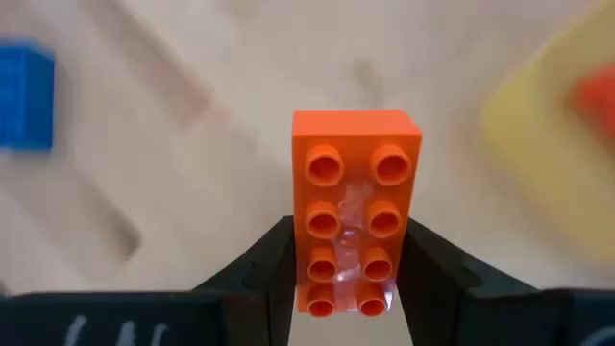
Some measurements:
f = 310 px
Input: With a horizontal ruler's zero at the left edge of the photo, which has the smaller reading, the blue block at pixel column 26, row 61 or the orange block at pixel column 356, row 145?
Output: the blue block
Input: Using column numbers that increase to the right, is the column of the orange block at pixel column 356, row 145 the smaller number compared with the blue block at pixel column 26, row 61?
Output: no
